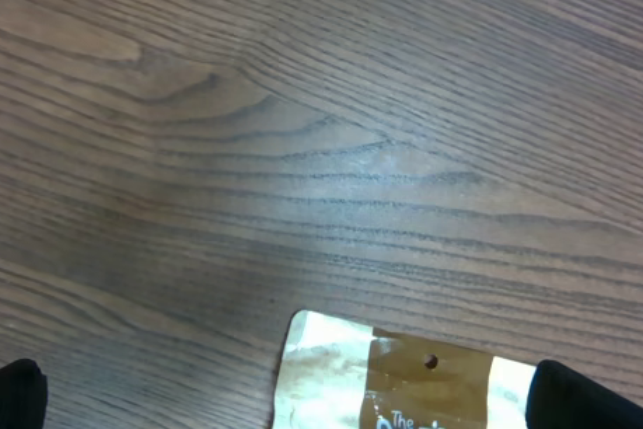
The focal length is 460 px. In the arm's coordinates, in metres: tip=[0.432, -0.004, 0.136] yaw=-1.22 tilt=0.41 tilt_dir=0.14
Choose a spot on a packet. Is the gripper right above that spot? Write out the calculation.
Packet: pixel (377, 386)
Where the gripper would land: (254, 273)
Gap right in the image ~ 0.067 m
Gap up in the image ~ -0.062 m
Image right, in the arm's axes = (cos(yaw), sin(yaw)) = (cos(-1.22), sin(-1.22)) = (0.344, -0.939)
Image up, in the arm's axes = (-sin(yaw), cos(yaw)) = (0.939, 0.344)
Move = gap right * image right + gap up * image up = 0.067 * (0.344, -0.939) + (-0.062) * (0.939, 0.344) = (-0.035, -0.084) m
Goal = tip + move = (0.432, -0.004) + (-0.035, -0.084) = (0.397, -0.088) m
Distance to move = sqrt((-0.035)**2 + (-0.084)**2) = 0.091 m
Lined up (within 0.02 m)? 0.091 >= 0.02, so no
